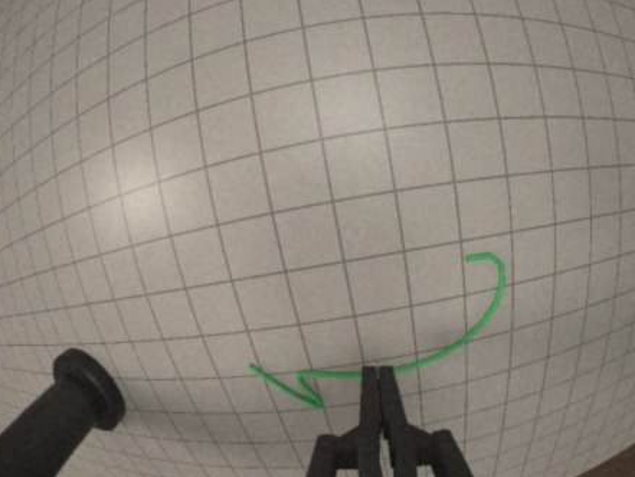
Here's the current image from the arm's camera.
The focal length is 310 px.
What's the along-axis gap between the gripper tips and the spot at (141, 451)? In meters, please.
The spot at (141, 451) is 0.039m ahead.
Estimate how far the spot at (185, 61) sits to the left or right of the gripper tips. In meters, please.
0.120m left, approximately.
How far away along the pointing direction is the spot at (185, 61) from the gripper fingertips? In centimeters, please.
Around 4.4cm forward.
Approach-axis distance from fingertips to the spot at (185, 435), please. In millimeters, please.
The spot at (185, 435): 41mm.
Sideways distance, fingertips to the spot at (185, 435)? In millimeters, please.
Just about 170mm left.
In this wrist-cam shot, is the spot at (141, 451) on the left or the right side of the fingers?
The answer is left.
